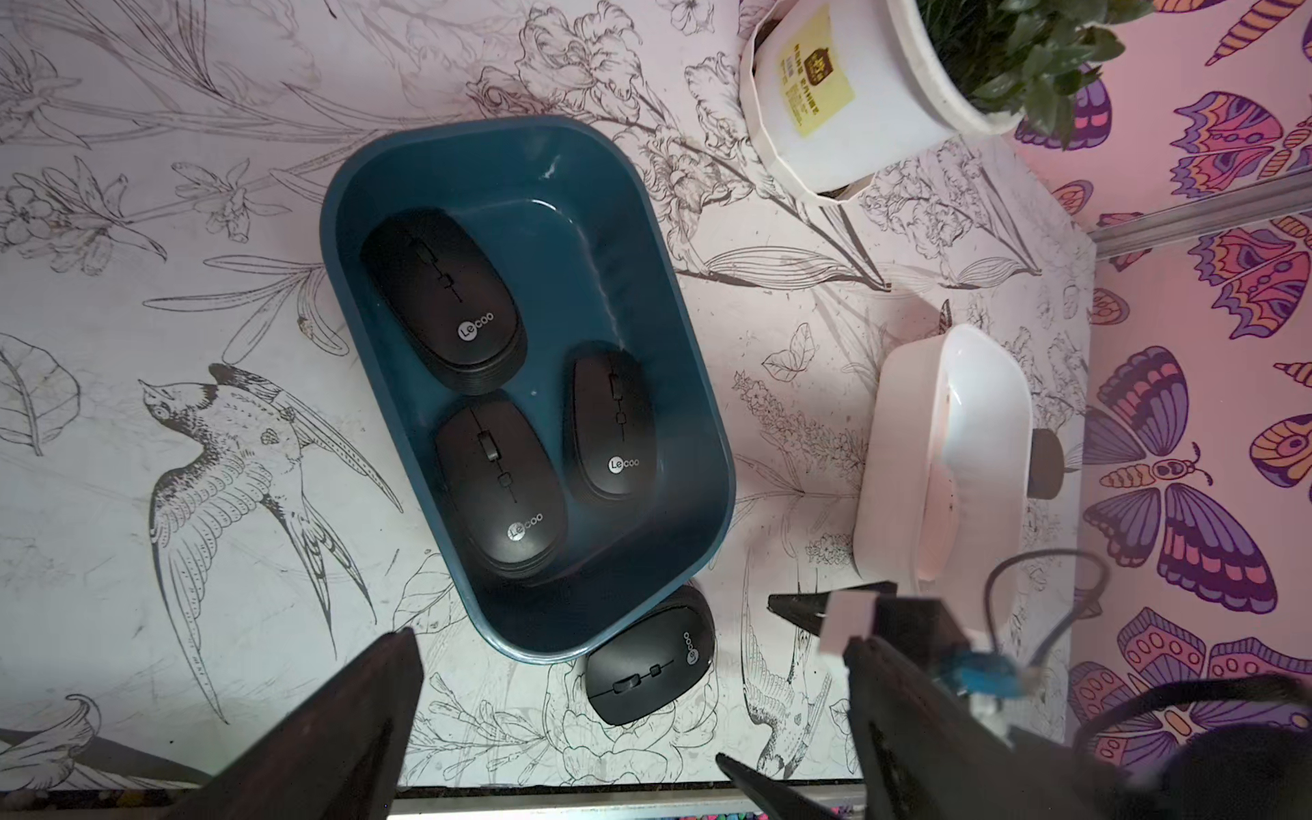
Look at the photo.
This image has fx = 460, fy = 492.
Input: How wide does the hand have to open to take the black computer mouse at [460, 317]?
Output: 56 mm.
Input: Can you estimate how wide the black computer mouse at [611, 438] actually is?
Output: 56 mm.
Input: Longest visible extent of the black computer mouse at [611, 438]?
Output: 89 mm.
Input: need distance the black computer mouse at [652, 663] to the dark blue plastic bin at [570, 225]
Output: 268 mm.
